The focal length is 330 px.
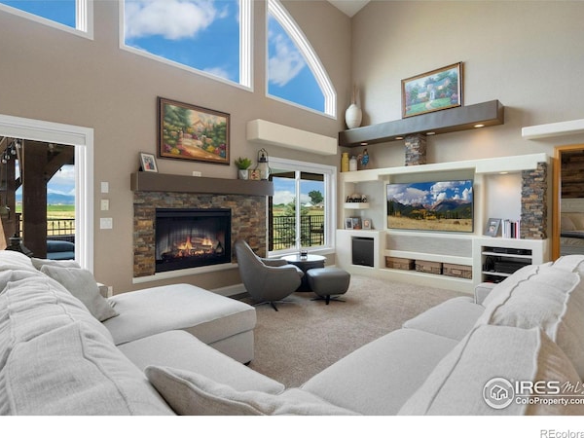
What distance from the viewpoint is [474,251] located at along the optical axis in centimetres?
497

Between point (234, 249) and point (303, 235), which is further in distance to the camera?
point (303, 235)

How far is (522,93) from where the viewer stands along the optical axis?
4.91 meters

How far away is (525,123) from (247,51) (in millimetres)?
4252

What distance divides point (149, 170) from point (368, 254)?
4016 millimetres

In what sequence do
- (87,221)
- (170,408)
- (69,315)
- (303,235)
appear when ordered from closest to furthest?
(170,408) < (69,315) < (87,221) < (303,235)

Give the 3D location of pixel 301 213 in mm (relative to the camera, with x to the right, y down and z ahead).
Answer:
(173, -100, 6282)

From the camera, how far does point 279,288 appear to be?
3.95 metres

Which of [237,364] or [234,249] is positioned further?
[234,249]

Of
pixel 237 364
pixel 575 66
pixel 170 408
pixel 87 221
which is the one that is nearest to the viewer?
pixel 170 408

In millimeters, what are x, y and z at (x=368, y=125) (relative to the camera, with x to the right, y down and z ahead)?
(1525, -1874, 6657)

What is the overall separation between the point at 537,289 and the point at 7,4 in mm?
4682

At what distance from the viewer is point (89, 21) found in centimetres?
358

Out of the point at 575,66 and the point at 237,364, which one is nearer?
the point at 237,364

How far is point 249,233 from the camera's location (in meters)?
5.15

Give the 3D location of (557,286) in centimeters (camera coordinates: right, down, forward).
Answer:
(102, 26, 128)

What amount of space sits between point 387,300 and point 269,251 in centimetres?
215

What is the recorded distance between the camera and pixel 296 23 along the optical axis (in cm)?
582

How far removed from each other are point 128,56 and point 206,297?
3.06m

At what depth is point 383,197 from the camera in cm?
636

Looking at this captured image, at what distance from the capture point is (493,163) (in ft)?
16.0

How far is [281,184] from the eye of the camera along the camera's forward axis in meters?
5.98

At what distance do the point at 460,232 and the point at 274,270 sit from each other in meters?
3.28
